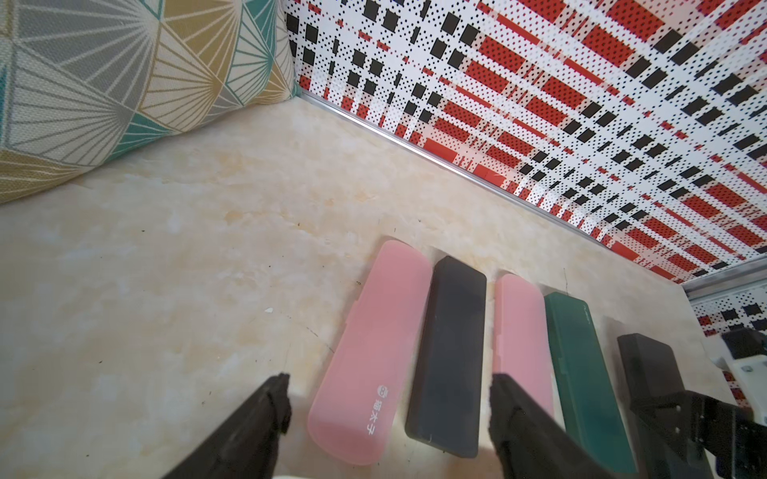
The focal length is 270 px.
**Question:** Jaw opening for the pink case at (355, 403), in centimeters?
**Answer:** It measures about 7.8cm.

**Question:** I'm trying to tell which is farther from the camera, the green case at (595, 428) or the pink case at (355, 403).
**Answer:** The green case is deeper.

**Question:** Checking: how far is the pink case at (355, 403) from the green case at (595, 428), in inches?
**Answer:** ~11.4in

